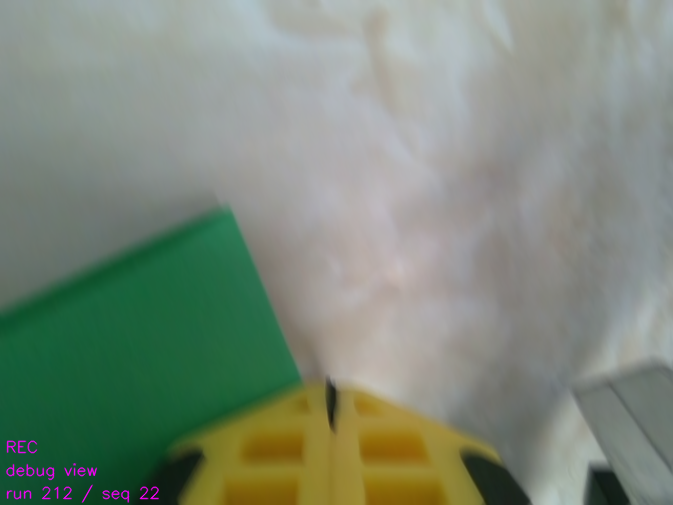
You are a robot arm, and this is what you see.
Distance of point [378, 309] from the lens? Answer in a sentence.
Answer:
By my estimate, point [378, 309] is 10.4 centimetres from the camera.
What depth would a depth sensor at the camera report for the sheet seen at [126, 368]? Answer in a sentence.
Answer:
The scene depth at the sheet seen at [126, 368] is 6.1 centimetres.
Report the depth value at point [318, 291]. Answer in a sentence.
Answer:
Along the camera's viewing axis, point [318, 291] is 9.1 centimetres out.
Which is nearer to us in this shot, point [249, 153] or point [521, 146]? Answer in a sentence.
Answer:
Out of point [249, 153] and point [521, 146], closest to the camera is point [249, 153].
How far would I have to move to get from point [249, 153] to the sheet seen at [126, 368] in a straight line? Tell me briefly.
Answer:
Straight-line distance, point [249, 153] to the sheet seen at [126, 368]: 4.1 centimetres.
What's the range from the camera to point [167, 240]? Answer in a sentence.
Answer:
Point [167, 240] sits 6.6 centimetres from the camera.
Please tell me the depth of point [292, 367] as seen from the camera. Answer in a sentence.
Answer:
From the viewpoint of this photo, point [292, 367] is 8.4 centimetres away.
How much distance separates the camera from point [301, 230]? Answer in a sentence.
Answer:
Seen from the camera, point [301, 230] lies at a depth of 8.6 centimetres.
